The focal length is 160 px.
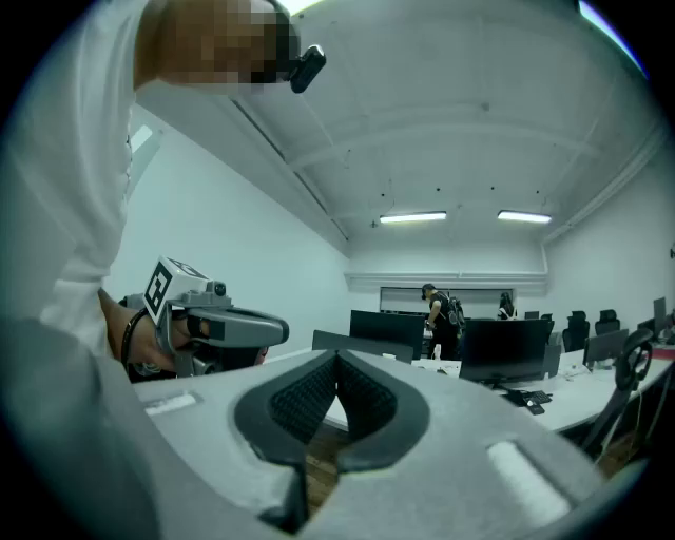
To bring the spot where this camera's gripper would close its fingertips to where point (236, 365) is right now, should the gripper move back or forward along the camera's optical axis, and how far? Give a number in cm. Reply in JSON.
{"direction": "forward", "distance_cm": 5.2}

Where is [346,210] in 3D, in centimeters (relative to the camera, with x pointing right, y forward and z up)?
(17.4, 350.5, 133.4)

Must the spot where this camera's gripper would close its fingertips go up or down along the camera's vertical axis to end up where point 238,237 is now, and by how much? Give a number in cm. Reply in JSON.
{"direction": "up", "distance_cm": 39.7}

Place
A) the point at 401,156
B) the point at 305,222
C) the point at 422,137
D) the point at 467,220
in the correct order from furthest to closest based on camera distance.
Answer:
the point at 467,220 > the point at 305,222 > the point at 401,156 > the point at 422,137

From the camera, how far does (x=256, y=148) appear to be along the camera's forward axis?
179.0cm

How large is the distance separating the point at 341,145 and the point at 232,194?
162.5cm

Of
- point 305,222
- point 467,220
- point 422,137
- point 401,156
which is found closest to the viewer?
point 422,137

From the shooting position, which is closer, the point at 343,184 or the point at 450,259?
the point at 343,184

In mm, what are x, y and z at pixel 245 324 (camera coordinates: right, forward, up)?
(-90, 135, -53)

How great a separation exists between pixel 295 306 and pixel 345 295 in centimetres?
195.4

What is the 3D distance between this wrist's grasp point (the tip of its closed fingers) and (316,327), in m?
2.972

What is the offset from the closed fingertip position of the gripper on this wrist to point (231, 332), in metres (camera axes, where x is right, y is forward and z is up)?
(-0.097, 0.025, -0.009)

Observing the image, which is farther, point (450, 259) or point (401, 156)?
point (450, 259)

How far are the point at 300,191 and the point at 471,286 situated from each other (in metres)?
4.673

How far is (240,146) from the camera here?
1.545 meters

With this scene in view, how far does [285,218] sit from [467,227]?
4272 mm

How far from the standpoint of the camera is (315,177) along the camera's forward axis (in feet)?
9.240

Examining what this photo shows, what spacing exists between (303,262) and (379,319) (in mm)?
1746

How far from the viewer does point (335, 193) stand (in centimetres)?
320.7

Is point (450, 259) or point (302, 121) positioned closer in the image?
point (302, 121)

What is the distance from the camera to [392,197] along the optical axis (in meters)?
3.088

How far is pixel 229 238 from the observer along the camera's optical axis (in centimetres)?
147.3

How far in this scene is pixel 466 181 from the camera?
2.252 metres

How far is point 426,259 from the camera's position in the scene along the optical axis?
12.544ft

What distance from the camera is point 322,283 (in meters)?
3.176

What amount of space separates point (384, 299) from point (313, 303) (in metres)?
2.369

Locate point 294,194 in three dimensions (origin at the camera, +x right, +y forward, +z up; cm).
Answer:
(-76.6, 256.9, 129.2)
